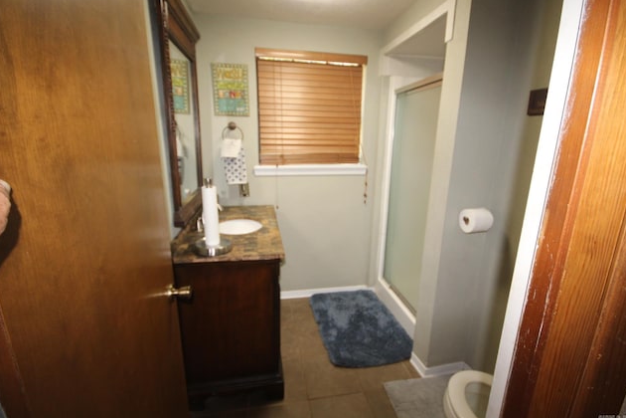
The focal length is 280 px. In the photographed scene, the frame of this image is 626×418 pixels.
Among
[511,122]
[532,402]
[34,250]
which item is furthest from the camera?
[511,122]

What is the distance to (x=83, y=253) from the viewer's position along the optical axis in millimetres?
480

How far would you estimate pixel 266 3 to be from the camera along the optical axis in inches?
71.2

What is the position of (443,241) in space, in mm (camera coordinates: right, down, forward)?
(735, 182, 1553)

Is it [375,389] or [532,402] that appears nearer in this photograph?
[532,402]

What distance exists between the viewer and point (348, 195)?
250cm

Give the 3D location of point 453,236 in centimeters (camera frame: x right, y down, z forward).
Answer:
(79, 15, 155)

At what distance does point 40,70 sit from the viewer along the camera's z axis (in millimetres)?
402

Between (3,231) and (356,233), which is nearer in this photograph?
(3,231)

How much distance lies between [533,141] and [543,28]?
0.50m

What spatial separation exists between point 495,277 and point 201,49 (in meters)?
2.45

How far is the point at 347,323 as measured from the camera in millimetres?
2245

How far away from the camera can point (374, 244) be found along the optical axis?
264 cm

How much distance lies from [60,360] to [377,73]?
8.11ft

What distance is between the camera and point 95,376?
504 millimetres

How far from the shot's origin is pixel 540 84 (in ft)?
4.17

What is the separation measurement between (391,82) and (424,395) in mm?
2240

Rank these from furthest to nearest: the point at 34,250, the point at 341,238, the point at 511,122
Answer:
the point at 341,238 → the point at 511,122 → the point at 34,250

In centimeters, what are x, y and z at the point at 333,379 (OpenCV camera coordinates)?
(13, 108, 174)

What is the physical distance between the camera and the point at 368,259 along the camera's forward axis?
270cm

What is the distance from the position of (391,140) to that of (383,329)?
1.55 m

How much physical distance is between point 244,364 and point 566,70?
1.71 m

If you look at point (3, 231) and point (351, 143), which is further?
point (351, 143)
